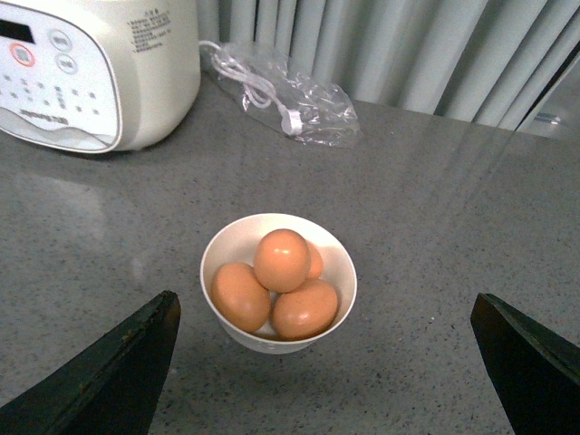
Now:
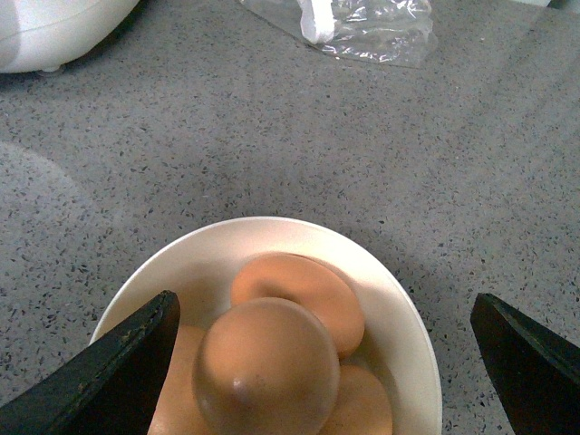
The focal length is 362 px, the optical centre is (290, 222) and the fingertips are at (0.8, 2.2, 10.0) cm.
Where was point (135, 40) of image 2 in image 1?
[183, 133]
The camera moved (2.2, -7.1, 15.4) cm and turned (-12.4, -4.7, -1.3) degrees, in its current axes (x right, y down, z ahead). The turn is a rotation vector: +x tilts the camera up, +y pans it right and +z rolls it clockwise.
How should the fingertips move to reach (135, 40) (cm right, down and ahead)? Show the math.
Same point in image 1: (183, 133)
Lens distortion: small
Corrected for the turn = (183, 133) rotated by (12.4, 4.7, 1.3) degrees = (210, 44)
Shift in x = 210 - 135 = 75 px
Pixels from centre = 210 - 290 = -80 px
Depth = (focal length × move right - pixels from centre × move ahead) / shift = (362 × 2.2 - (-80) × 15.4) / 75 = (796.4 - (-1232)) / 75 = 2028.4 / 75 = 27.0 cm
Right of the camera ≈ -11.8 cm
Down from the camera ≈ -13.7 cm
From the fingertips = (right, down, depth) - fingertips = (-11.8, -13.7, 27.0) - (0.8, 2.2, 10.0) = (-12.6, -15.9, 17.0) cm
Would closing now pinch that exact spot? no
